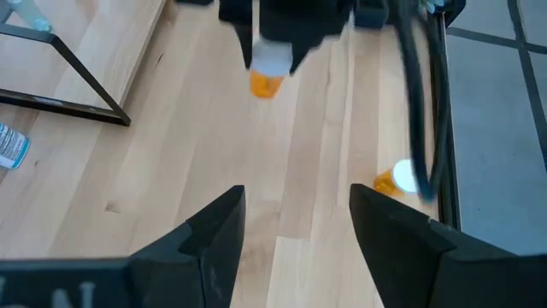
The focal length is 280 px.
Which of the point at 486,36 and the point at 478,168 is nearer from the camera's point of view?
the point at 478,168

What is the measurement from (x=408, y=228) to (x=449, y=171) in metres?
0.44

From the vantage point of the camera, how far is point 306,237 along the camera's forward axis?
1.266ft

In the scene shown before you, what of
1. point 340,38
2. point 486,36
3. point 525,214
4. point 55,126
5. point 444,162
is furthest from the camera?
point 486,36

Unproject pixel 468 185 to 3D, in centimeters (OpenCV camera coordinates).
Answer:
(103.0, 17.7, 143.4)

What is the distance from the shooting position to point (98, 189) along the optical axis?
37.5 cm

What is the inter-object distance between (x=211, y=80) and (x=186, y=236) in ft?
1.39

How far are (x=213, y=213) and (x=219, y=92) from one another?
1.297 ft

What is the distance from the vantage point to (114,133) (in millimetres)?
405

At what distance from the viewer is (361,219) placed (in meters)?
0.09

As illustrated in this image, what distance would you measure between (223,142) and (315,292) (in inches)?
9.74

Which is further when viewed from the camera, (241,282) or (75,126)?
(75,126)

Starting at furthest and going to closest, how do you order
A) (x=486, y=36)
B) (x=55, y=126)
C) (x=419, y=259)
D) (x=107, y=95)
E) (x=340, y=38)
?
(x=486, y=36), (x=340, y=38), (x=55, y=126), (x=107, y=95), (x=419, y=259)

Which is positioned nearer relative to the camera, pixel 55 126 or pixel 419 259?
pixel 419 259

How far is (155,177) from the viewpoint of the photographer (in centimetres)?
39.0

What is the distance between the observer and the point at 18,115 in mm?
399

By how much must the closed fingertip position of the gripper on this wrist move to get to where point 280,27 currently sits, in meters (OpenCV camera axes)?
(-0.006, -0.102, 0.075)

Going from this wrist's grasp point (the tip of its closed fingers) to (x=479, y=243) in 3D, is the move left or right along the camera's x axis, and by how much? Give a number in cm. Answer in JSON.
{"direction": "right", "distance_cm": 3.6}

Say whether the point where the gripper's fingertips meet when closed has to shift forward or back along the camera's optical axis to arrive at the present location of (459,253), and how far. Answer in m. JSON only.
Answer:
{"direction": "back", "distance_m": 0.052}

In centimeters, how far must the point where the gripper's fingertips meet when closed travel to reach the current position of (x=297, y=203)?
29.8

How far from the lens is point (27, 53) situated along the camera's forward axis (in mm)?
386

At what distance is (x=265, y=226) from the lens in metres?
0.39

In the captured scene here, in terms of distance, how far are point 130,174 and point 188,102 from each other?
0.459 feet

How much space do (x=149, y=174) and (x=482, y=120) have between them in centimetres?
186.2

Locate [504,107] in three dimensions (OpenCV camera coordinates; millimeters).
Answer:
(1403, -268, 1647)

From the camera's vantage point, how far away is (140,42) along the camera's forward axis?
1.358 feet

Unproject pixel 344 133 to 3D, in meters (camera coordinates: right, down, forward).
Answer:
(0.115, -0.031, 0.451)
